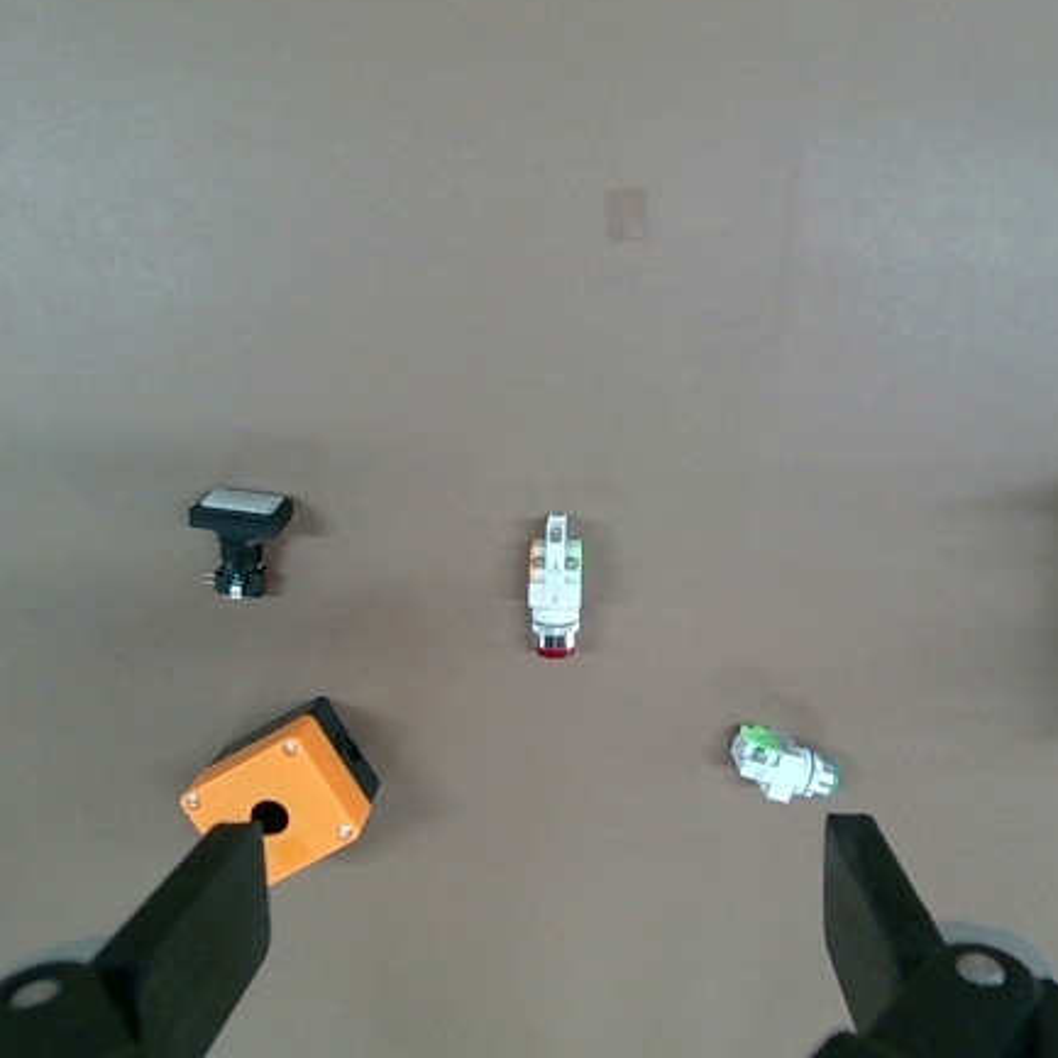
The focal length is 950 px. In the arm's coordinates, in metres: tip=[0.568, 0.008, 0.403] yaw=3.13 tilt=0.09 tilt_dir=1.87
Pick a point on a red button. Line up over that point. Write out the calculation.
Red button: at (553, 592)
Where the gripper would land: (575, 470)
Error right in the image ≈ -0.014 m
Error up in the image ≈ -0.065 m
Image right, in the arm's axes = (cos(yaw), sin(yaw)) = (cos(3.13), sin(3.13)) = (-1.000, 0.012)
Image up, in the arm's axes = (-sin(yaw), cos(yaw)) = (-0.012, -1.000)
Move = error right × image right + error up × image up = -0.014 × (-1.000, 0.012) + (-0.065) × (-0.012, -1.000) = (0.015, 0.065) m
Goal = tip + move = (0.568, 0.008) + (0.015, 0.065) = (0.583, 0.073) m
Length of the move = √(0.015² + 0.065²) = 0.067 m
Already lined up (within 0.02 m)? 0.067 ≥ 0.02, so no
